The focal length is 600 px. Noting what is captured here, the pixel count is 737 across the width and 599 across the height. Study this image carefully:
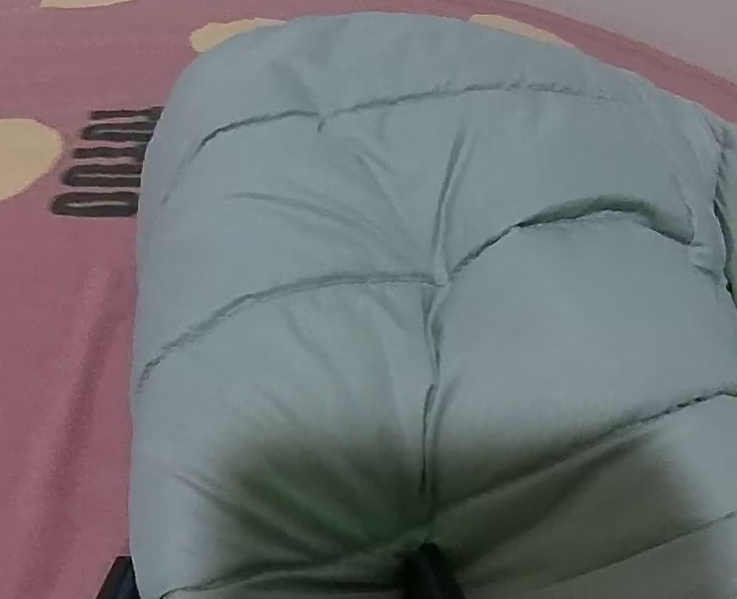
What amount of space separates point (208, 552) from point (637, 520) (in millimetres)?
87

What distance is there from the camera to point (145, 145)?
0.28 meters

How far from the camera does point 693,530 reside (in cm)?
10.6

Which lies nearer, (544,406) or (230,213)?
(544,406)

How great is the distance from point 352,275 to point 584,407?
0.187 ft

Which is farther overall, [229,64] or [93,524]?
[229,64]

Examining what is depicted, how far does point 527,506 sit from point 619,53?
1.924 feet

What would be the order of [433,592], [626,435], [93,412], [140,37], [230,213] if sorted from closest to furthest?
[433,592], [626,435], [230,213], [93,412], [140,37]

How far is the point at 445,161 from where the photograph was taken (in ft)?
0.49

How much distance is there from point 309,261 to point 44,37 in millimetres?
397

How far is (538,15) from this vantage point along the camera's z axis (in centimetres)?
59.9

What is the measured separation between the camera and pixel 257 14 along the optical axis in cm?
44.3

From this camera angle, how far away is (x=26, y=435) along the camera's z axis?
152mm

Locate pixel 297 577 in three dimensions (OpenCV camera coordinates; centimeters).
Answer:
(-1.2, 5.0, 10.1)

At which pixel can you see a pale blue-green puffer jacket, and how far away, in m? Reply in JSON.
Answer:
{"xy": [447, 313], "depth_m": 0.133}

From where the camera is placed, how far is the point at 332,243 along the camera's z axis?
0.443 feet

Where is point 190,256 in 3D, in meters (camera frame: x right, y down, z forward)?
(-0.042, -0.011, 0.139)

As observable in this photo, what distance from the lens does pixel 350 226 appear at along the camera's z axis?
0.14 metres
